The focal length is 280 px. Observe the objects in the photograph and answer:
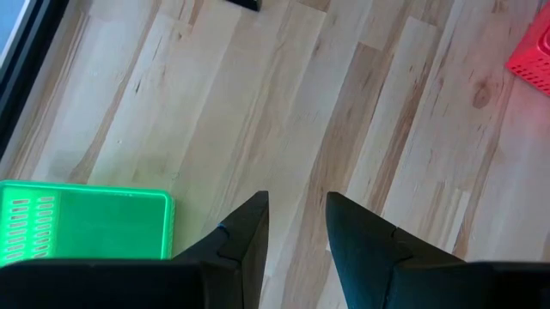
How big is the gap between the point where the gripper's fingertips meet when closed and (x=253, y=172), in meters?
0.197

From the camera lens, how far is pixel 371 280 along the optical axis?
6.9cm

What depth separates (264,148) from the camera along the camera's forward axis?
0.305m

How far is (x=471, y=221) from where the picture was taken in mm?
305

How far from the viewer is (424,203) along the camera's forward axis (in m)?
0.305

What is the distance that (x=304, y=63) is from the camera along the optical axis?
12.20 inches

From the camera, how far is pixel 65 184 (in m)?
0.248

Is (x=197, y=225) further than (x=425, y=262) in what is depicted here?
Yes

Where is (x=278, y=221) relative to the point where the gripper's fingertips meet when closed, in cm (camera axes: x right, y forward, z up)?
(-0.9, 19.3, -5.1)

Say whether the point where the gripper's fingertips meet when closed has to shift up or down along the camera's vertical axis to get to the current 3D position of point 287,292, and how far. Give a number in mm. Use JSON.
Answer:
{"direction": "down", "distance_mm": 127}

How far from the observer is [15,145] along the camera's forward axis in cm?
29.9

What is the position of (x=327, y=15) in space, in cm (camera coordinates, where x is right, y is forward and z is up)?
(5.8, 31.3, 16.0)

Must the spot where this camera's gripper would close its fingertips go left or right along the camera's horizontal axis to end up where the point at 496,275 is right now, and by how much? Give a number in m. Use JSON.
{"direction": "right", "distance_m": 0.018}

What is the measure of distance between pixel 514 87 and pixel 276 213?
11.98 inches

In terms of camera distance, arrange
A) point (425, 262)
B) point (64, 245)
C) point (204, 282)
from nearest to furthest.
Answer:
point (204, 282) → point (425, 262) → point (64, 245)

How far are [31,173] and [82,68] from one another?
12.7 cm

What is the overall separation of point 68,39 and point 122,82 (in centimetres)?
7.8

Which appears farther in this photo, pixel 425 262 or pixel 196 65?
pixel 196 65

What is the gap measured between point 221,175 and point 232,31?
0.530 feet

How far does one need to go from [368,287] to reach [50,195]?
335mm

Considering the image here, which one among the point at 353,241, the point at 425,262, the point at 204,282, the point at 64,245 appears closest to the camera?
the point at 204,282

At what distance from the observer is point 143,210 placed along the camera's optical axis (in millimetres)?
299

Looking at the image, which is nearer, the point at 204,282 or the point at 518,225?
the point at 204,282

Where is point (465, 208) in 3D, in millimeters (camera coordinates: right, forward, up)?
(209, 306, -57)

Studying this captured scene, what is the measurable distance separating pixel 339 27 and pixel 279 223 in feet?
0.751

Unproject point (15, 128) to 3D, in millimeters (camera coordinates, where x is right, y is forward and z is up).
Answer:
(-285, 300, 31)

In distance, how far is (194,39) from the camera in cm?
30.9
